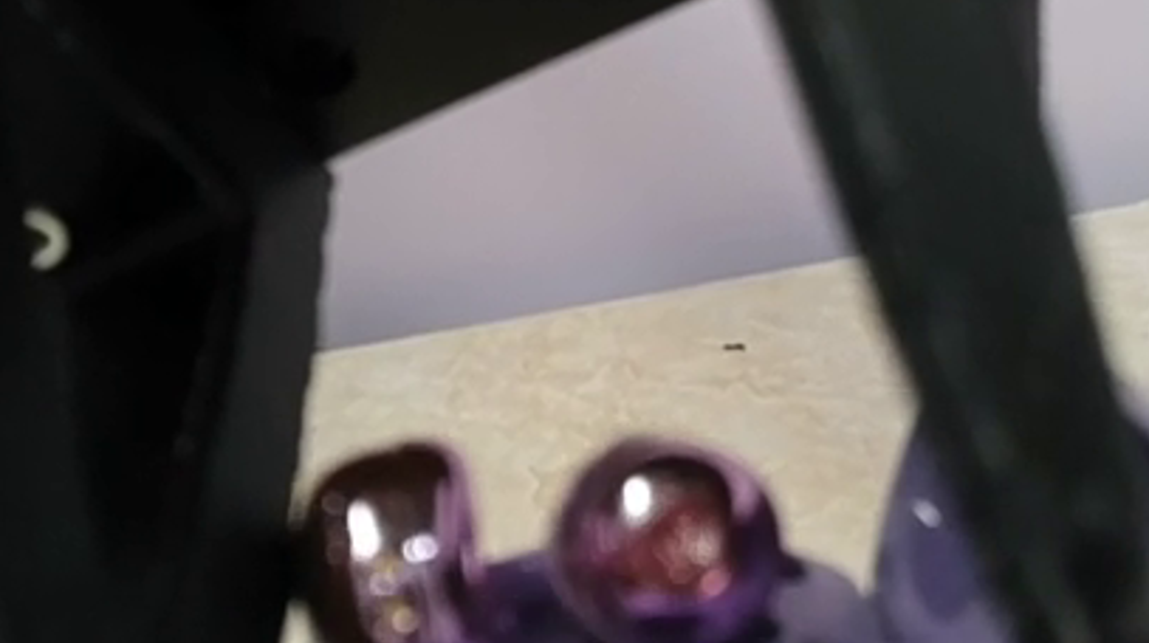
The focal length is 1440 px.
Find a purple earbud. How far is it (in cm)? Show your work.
Position in the image: (399, 588)
Endpoints: (313, 618), (483, 575)
Apparent size = √((483 - 313)² + (618 - 575)²) = 175 px
Physical size ≈ 1.1 cm
Distance = focal length × physical size / apparent size = 1440 × 1.1 / 175 = 9.1 cm
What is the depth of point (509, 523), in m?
0.529
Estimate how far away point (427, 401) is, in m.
0.646
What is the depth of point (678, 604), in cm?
8.7
